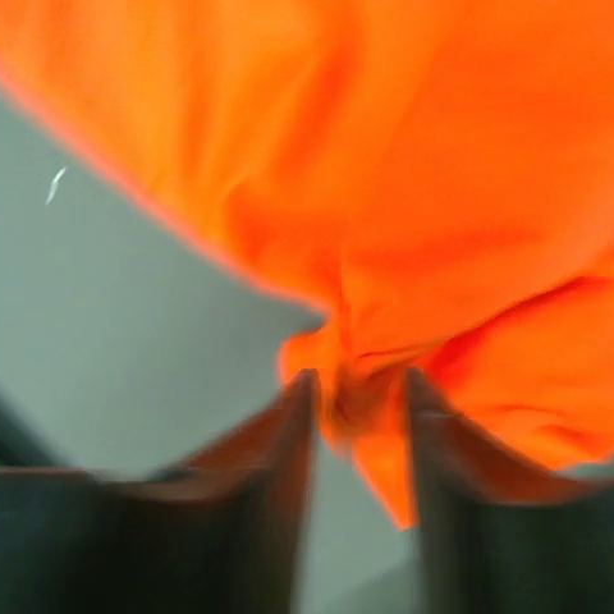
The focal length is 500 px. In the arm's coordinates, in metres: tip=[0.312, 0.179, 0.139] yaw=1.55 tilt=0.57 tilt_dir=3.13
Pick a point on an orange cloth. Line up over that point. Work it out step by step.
Orange cloth: pixel (432, 172)
Going straight down, the gripper lands at: (362, 296)
Offset right in the picture ≈ 0.030 m
Offset up in the picture ≈ 0.057 m
Picture right, in the arm's axes = (cos(yaw), sin(yaw)) = (cos(1.55), sin(1.55)) = (0.021, 1.000)
Picture up, in the arm's axes = (-sin(yaw), cos(yaw)) = (-1.000, 0.021)
Move = offset right * picture right + offset up * picture up = 0.030 * (0.021, 1.000) + 0.057 * (-1.000, 0.021) = (-0.056, 0.031) m
Goal = tip + move = (0.312, 0.179) + (-0.056, 0.031) = (0.256, 0.210) m
Length of the move = sqrt((-0.056)^2 + 0.031^2) = 0.064 m
Lined up before the move (within 0.02 m)? 0.064 >= 0.02, so no
